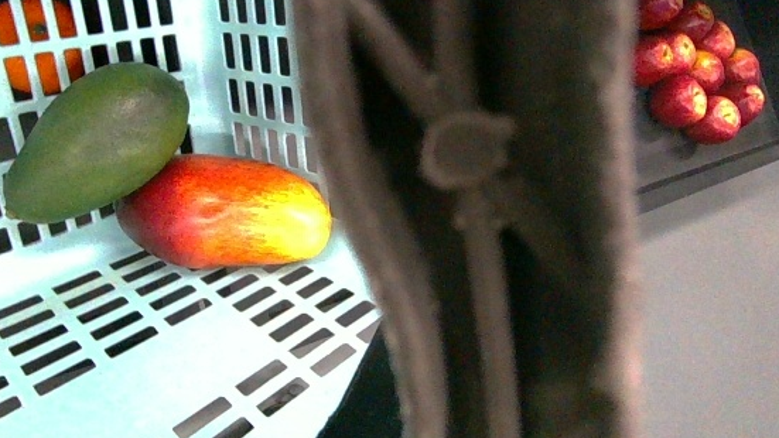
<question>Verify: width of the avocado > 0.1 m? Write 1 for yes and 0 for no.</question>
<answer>0</answer>
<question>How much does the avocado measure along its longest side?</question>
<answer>Approximately 0.096 m</answer>
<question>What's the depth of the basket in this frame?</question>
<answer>Approximately 0.242 m</answer>
